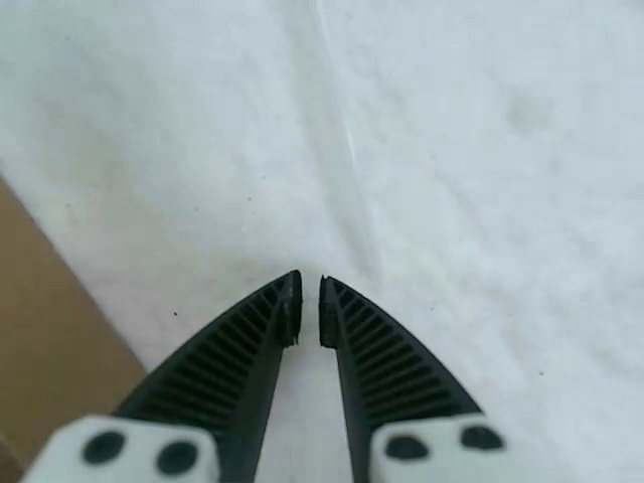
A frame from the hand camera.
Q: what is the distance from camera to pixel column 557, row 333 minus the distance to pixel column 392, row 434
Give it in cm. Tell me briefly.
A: It's 5.3 centimeters farther away.
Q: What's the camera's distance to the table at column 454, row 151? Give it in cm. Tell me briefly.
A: It's roughly 12.4 centimeters from the lens.
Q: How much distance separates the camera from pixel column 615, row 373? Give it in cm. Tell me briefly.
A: Around 13.0 centimeters.
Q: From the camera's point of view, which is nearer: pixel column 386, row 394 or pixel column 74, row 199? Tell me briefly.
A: That's pixel column 386, row 394.
